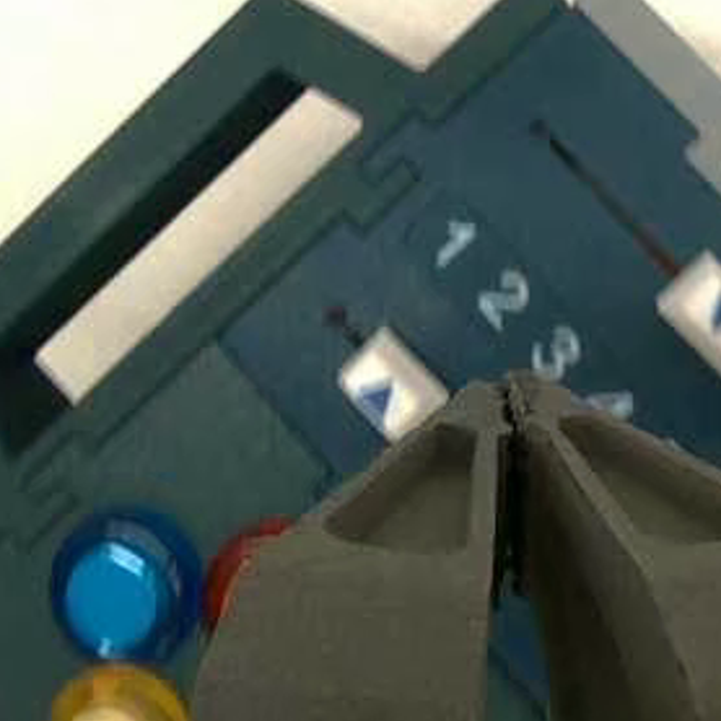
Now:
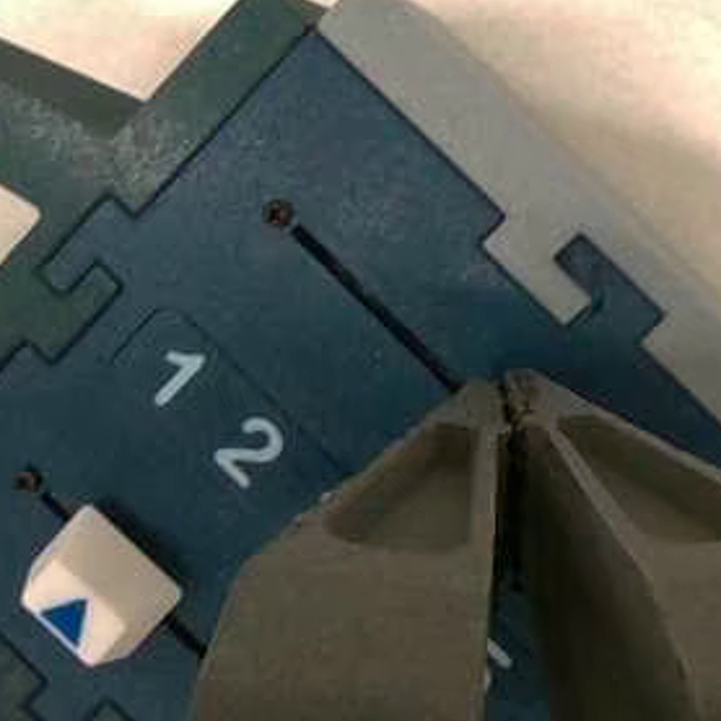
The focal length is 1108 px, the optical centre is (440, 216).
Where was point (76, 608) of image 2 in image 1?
[382, 394]
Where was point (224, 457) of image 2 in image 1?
[484, 300]
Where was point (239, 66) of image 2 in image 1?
[515, 25]
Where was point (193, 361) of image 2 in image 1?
[466, 230]
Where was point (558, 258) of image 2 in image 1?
out of view
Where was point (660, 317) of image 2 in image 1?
out of view
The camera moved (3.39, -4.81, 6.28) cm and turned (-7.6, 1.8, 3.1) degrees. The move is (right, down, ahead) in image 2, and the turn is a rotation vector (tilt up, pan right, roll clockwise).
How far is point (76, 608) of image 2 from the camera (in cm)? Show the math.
Same point in image 1: (382, 394)
Lens distortion: small
Without the rotation = (382, 394) rotated by (7.6, -1.8, -3.1) degrees = (354, 250)
Shift in y = 250 − 608 = -358 px
Pixels from centre = 250 − 216 = 34 px
Depth = (focal length × move down − pixels from centre × move ahead) ÷ shift = (1108 × (-4.81) − 34 × 6.28) ÷ (-358) = (-5329.48 − 213.52) ÷ (-358) = -5543 ÷ (-358) = 15.5 cm
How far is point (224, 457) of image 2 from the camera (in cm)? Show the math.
Same point in image 1: (484, 300)
Lens distortion: small
Without the rotation = (484, 300) rotated by (7.6, -1.8, -3.1) degrees = (450, 151)
Shift in y = 151 − 457 = -306 px
Pixels from centre = 151 − 216 = -65 px
Depth = (focal length × move down − pixels from centre × move ahead) ÷ shift = (1108 × (-4.81) − (-65) × 6.28) ÷ (-306) = (-5329.48 − (-408.2)) ÷ (-306) = -4921.28 ÷ (-306) = 16.1 cm
